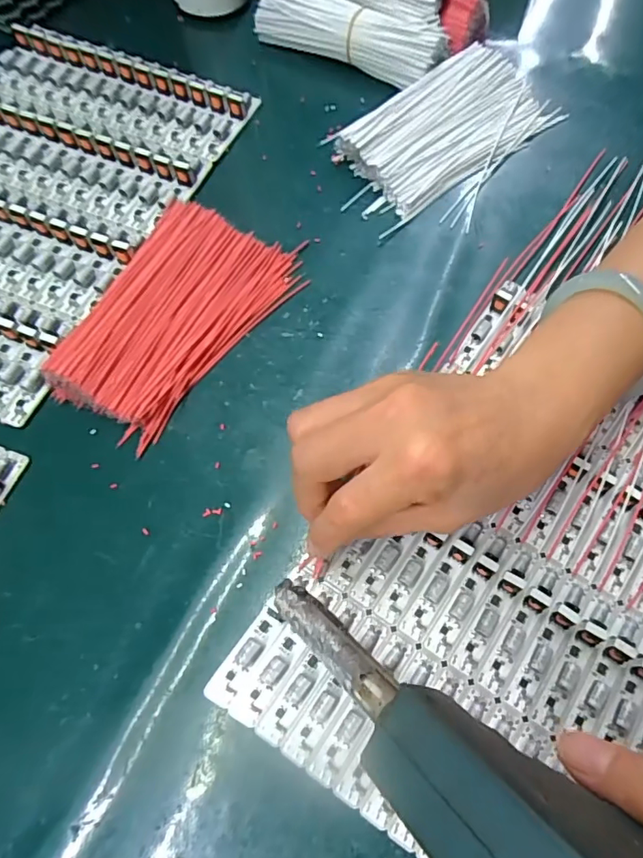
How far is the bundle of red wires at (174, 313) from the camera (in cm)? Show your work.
Edge pixels: (304, 244), (137, 456)
Actual size ≈ 16.1 cm
Size in pixels = √((304 − 137)² + (456 − 244)²) = 270 px
Focal length ≈ 500 px
Distance = focal length × actual size ÷ size in pixels = 500 × 16.1 ÷ 270 = 29.8 cm
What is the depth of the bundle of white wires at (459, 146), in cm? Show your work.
Edge pixels: (360, 193), (526, 82)
Actual size ≈ 14.1 cm
Size in pixels = √((526 − 360)² + (193 − 82)²) = 200 px
Distance = focal length × actual size ÷ size in pixels = 500 × 14.1 ÷ 200 = 35.2 cm
